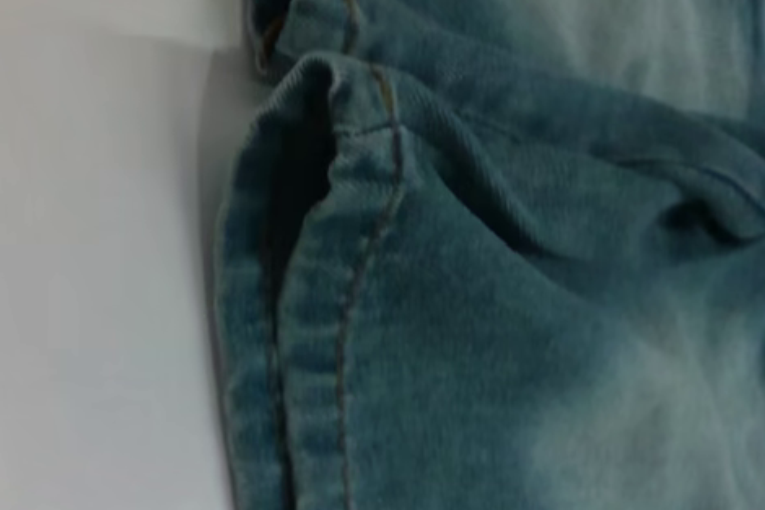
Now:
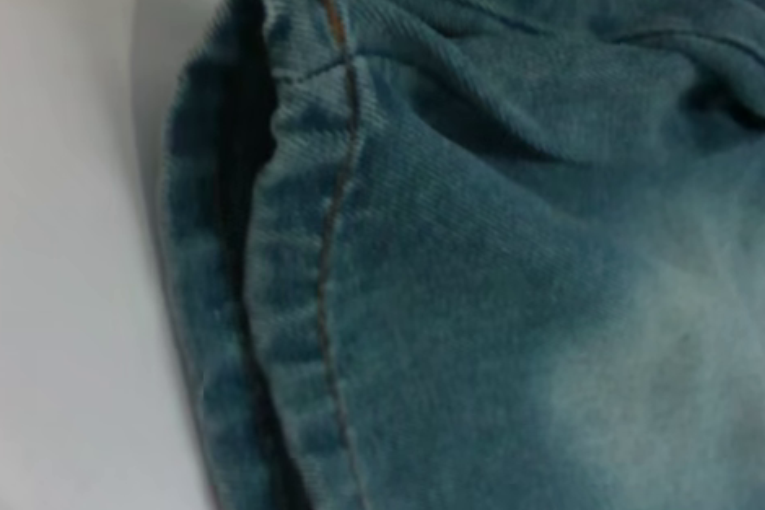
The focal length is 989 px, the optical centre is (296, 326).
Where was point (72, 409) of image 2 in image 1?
[130, 414]
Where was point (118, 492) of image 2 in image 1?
[161, 491]
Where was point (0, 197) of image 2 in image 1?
[88, 229]
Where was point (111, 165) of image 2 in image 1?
[178, 212]
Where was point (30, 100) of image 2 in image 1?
[118, 151]
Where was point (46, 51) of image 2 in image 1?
[134, 112]
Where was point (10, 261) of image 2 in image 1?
[91, 283]
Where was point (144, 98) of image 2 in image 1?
[208, 159]
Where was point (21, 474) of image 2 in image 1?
[85, 465]
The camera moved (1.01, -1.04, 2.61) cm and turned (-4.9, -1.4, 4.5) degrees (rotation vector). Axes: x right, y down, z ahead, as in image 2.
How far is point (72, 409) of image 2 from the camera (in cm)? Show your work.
Same point in image 1: (130, 414)
Lens distortion: small
With the camera's turn undone = (130, 414) rotated by (4.9, 1.4, -4.5) degrees = (159, 341)
Shift in x = 159 - 72 = 87 px
Pixels from centre = 159 - 296 = -137 px
Depth = (focal length * move right - pixels from centre * move ahead) / shift = (989 * 1.01 - (-137) * 2.61) / 87 = (998.89 - (-357.57)) / 87 = 1356.46 / 87 = 15.6 cm
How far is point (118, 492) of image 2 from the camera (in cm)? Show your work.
Same point in image 1: (161, 491)
Lens distortion: small
With the camera's turn undone = (161, 491) rotated by (4.9, 1.4, -4.5) degrees = (197, 414)
Shift in x = 197 - 118 = 79 px
Pixels from centre = 197 - 296 = -99 px
Depth = (focal length * move right - pixels from centre * move ahead) / shift = (989 * 1.01 - (-99) * 2.61) / 79 = (998.89 - (-258.39)) / 79 = 1257.28 / 79 = 15.9 cm
